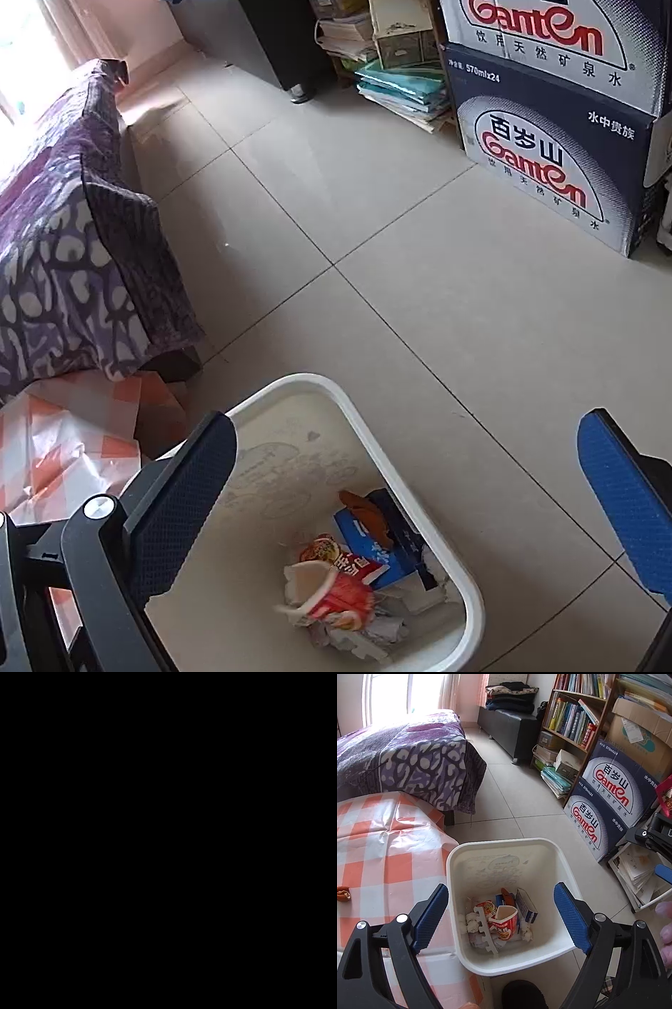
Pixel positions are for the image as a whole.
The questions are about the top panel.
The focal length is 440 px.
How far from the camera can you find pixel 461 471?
1.590 ft

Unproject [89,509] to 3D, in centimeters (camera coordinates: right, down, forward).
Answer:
(-5.1, 3.5, 7.4)

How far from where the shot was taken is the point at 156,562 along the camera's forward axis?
7.4 cm

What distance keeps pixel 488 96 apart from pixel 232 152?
28.44 inches

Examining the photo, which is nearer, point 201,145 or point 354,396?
point 354,396

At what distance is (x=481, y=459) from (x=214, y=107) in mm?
1341

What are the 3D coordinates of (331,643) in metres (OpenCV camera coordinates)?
(-0.019, 0.337, 0.397)

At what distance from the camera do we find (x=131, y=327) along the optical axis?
50.7 cm

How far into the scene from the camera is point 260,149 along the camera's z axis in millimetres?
1005

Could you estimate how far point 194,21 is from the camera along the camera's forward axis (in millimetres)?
1323

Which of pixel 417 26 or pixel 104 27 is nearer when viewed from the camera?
pixel 417 26

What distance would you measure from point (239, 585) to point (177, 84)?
1.925 metres

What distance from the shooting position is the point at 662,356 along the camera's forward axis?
44.0 cm

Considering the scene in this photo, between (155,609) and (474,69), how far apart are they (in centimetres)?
72.8

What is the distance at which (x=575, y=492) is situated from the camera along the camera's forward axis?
1.370 feet

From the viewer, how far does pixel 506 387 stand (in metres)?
0.511

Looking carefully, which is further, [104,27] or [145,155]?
[104,27]
